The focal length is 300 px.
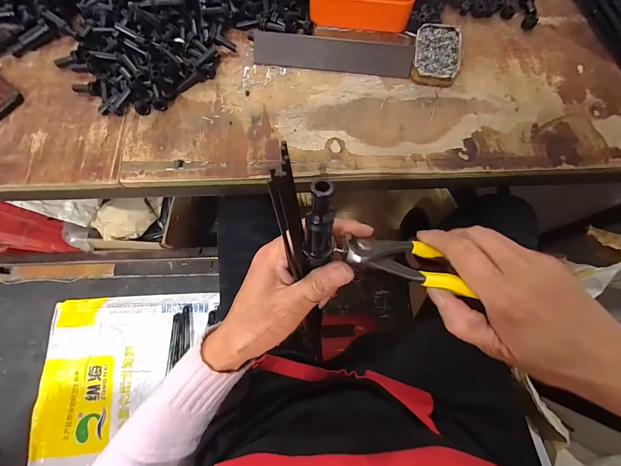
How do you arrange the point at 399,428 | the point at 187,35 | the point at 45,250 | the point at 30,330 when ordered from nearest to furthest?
the point at 399,428
the point at 187,35
the point at 45,250
the point at 30,330

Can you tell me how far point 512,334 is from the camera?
0.632 ft

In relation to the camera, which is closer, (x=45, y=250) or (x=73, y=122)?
(x=73, y=122)

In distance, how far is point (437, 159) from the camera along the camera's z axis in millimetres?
380

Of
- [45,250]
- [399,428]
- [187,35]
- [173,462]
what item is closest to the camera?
[173,462]

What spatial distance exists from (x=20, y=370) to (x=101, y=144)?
1.082m

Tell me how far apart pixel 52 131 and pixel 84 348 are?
36.01 inches

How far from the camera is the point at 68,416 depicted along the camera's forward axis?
0.931 m

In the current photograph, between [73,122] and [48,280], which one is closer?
[73,122]

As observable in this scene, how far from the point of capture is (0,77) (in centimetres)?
41.3

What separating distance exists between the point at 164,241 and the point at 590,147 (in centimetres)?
93.9

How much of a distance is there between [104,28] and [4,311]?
111.8cm

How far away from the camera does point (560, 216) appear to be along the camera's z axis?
708 millimetres

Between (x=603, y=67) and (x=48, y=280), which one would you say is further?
(x=48, y=280)

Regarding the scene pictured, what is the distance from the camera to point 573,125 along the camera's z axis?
0.390 m

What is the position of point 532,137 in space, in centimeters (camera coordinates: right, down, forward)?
(28.8, -12.4, 38.6)

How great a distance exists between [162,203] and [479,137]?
848 millimetres

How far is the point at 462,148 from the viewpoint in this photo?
38.3cm

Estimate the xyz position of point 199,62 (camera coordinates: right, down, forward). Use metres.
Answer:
(-0.152, -0.234, 0.407)

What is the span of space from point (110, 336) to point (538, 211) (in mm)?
1341

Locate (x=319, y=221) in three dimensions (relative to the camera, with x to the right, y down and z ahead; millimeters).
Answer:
(6, -7, 186)

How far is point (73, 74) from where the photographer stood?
413mm

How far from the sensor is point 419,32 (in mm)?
405
